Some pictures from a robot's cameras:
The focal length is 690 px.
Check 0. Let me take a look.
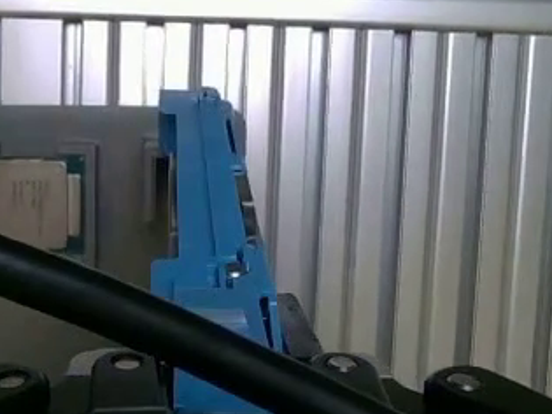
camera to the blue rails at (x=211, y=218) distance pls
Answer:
Looks like 167 mm.
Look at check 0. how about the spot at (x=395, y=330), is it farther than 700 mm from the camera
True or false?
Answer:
false
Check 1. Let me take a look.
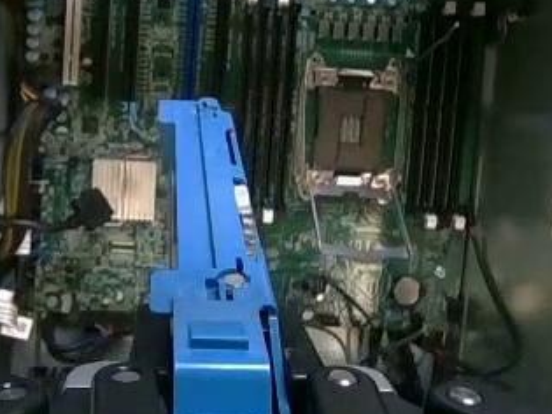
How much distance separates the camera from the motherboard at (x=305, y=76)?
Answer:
The motherboard at (x=305, y=76) sits about 487 mm away.
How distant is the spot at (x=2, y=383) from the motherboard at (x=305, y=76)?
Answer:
Around 407 mm, point to point.
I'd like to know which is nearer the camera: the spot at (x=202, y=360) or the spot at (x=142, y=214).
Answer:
The spot at (x=202, y=360) is closest.
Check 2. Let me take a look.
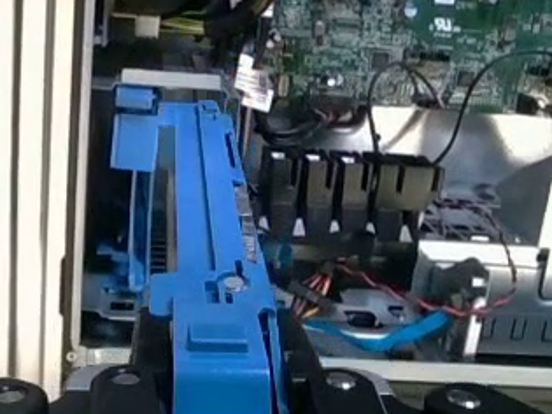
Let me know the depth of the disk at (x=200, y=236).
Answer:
The camera is 162 mm from the disk at (x=200, y=236).
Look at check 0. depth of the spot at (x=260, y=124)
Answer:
Approximately 339 mm.
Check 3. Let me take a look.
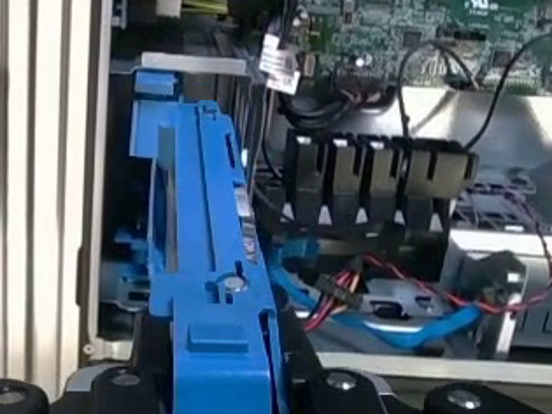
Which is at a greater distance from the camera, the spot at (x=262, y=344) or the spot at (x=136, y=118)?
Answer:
Looks like the spot at (x=136, y=118).
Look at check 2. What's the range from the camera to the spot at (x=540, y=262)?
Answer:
Around 437 mm.
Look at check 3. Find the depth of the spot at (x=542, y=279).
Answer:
The depth is 422 mm.
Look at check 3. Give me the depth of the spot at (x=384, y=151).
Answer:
About 386 mm from the camera.
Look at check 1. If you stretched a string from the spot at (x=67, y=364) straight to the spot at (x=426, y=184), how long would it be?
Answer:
~287 mm
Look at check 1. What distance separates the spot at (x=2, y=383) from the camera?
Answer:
That's 103 mm.
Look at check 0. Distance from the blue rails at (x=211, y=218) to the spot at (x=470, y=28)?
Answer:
Best guess: 231 mm.
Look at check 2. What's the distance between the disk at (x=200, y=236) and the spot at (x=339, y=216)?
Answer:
Approximately 251 mm.
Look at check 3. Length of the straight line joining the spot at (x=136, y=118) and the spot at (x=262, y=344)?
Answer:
Roughly 186 mm in a straight line.
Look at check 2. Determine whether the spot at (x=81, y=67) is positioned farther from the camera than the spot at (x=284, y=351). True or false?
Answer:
true
